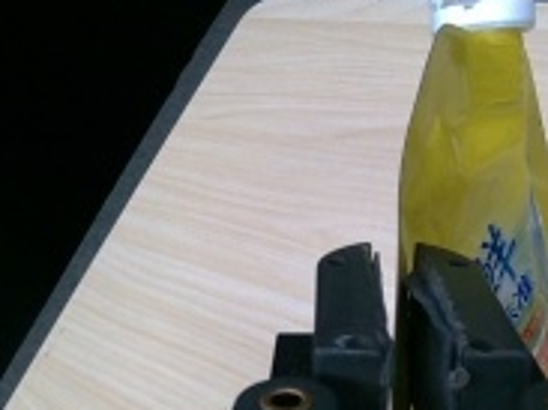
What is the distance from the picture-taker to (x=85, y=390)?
39.2 cm

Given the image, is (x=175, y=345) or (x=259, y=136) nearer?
(x=175, y=345)

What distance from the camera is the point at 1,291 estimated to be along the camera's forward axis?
1.140m

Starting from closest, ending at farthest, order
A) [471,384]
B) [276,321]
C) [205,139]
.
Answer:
[471,384] → [276,321] → [205,139]

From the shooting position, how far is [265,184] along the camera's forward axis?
0.414m

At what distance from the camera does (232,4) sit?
4.668 feet

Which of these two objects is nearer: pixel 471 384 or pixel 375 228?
pixel 471 384

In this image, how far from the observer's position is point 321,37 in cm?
46.3

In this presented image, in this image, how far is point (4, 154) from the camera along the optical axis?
1.097 meters

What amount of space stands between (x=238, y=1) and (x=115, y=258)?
1.099m

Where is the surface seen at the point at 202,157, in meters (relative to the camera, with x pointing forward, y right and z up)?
(0.454, -0.048, 0.032)

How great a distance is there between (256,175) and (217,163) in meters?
0.036

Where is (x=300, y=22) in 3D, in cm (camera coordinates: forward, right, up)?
(48.4, 2.1, 13.3)

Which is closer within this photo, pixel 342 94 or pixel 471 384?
pixel 471 384

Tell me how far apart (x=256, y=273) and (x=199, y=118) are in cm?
14.9

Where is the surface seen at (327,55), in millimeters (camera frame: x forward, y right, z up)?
(451, 38, 102)

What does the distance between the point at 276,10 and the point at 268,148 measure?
0.133 meters

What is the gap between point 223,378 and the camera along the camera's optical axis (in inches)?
13.85

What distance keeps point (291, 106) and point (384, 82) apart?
0.065 m

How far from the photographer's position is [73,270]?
124.6 centimetres

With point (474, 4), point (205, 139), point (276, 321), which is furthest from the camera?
point (205, 139)

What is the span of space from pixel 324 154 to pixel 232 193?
0.215ft

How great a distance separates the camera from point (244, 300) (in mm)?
372
